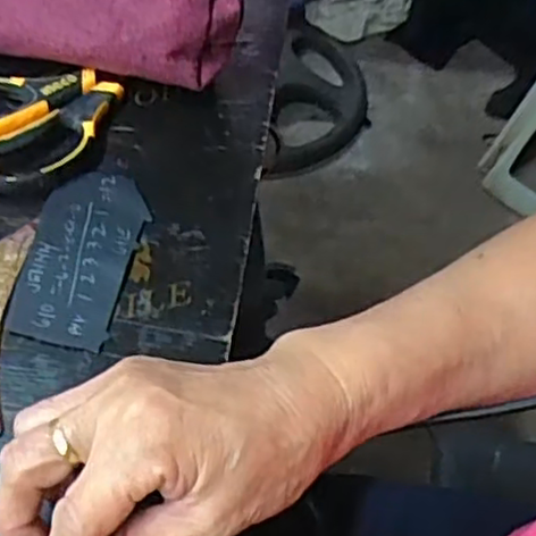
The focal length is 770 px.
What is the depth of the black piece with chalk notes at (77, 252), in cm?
38.9
